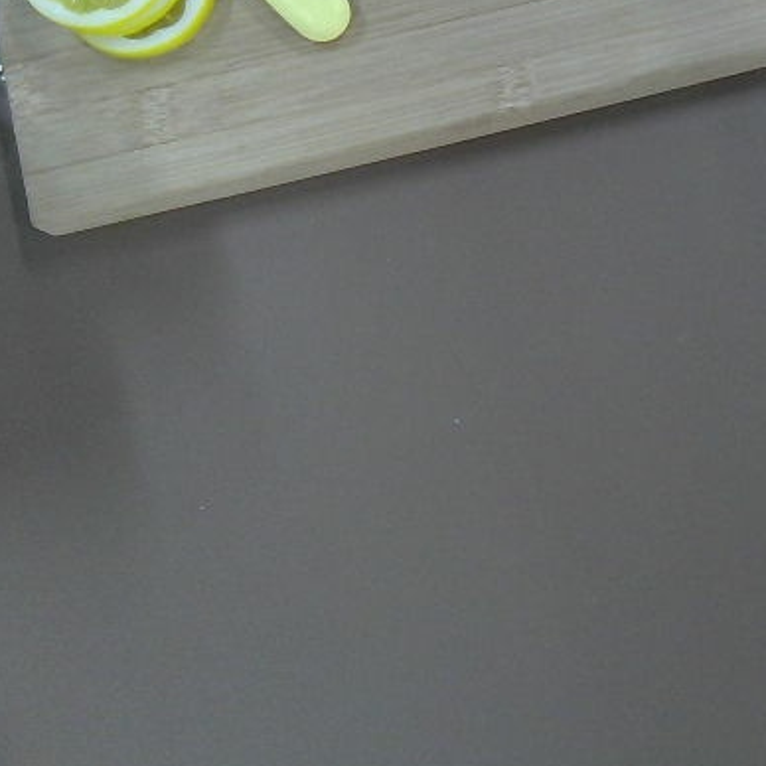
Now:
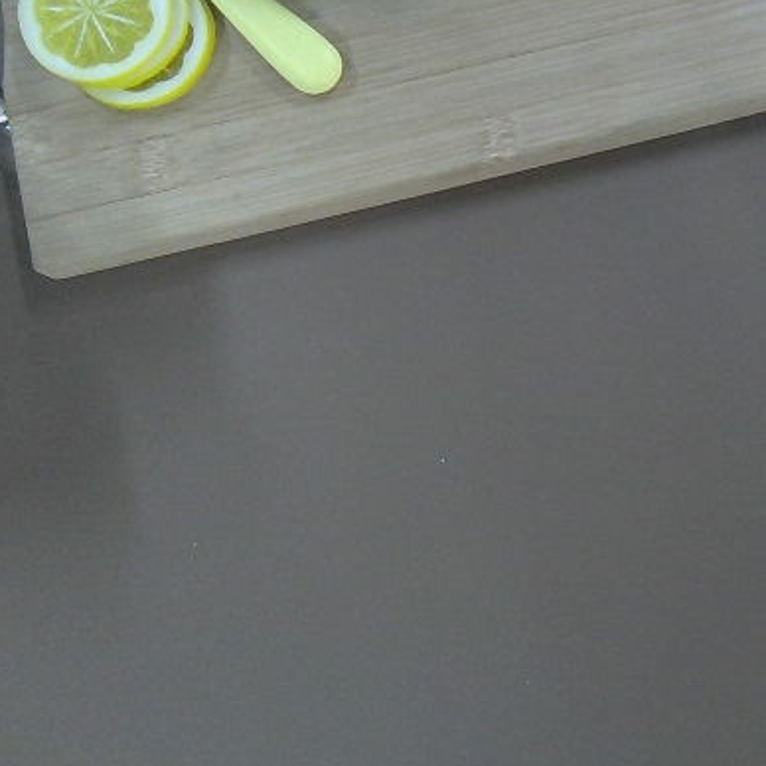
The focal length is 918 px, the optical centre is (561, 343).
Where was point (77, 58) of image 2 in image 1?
[75, 4]
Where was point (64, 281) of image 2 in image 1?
[63, 237]
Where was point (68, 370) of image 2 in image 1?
[68, 329]
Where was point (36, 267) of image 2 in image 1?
[34, 223]
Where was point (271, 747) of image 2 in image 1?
[282, 715]
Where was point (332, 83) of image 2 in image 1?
[340, 31]
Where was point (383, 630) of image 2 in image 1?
[397, 595]
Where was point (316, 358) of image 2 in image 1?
[325, 316]
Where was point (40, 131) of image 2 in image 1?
[36, 81]
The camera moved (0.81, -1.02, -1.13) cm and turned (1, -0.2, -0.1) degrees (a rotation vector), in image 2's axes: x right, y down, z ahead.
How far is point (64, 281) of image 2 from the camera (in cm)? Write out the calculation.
In image 1: (63, 237)
Lens distortion: small
With the camera's turn undone = (63, 237) rotated by (-1, 0.2, 0.1) degrees = (68, 253)
Shift in y = 253 - 281 = -28 px
Pixels from centre = 253 - 343 = -90 px
Depth = (focal length * move down - pixels from centre * move ahead) / shift = (918 * (-1.02) - (-90) * (-1.13)) / (-28) = (-936.36 - 101.7) / (-28) = -1038.06 / (-28) = 37.1 cm
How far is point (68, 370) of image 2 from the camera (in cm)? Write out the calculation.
In image 1: (68, 329)
Lens distortion: small
With the camera's turn undone = (68, 329) rotated by (-1, 0.2, 0.1) degrees = (72, 344)
Shift in y = 344 - 370 = -26 px
Pixels from centre = 344 - 343 = 1 px
Depth = (focal length * move down - pixels from centre * move ahead) / shift = (918 * (-1.02) - 1 * (-1.13)) / (-26) = (-936.36 - (-1.13)) / (-26) = -935.23 / (-26) = 36.0 cm
